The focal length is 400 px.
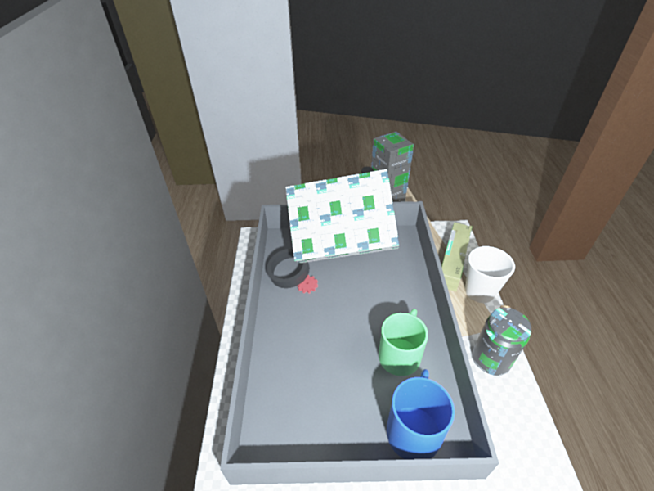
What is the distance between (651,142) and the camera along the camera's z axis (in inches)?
66.60

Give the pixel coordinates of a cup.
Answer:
(490, 267)

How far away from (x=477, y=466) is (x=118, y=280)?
663 mm

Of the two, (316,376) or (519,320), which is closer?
(519,320)

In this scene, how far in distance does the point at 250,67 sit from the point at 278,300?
4.446 feet

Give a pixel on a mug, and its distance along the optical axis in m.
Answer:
(404,338), 0.797 m

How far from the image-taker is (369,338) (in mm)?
809

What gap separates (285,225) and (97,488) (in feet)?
2.126

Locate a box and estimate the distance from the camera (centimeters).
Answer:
[395,161], 99.6 centimeters

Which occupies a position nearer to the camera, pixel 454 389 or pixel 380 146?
pixel 454 389

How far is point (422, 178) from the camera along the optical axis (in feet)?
9.048

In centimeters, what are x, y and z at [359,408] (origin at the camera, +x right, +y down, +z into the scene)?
(5.7, 28.7, 70.8)

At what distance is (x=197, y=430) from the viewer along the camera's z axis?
113.9 cm

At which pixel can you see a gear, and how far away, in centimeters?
[308, 285], 89.9 centimeters

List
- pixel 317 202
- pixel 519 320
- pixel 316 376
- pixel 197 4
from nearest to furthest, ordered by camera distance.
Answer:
pixel 519 320 < pixel 316 376 < pixel 317 202 < pixel 197 4

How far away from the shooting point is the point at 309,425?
2.261 ft

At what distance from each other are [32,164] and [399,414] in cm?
66.5

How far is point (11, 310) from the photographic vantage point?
47.7 cm

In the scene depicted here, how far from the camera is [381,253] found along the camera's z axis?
978 millimetres

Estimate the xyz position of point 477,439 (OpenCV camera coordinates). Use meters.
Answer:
(0.239, 0.308, 0.639)

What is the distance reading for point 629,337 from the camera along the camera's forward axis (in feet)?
6.074
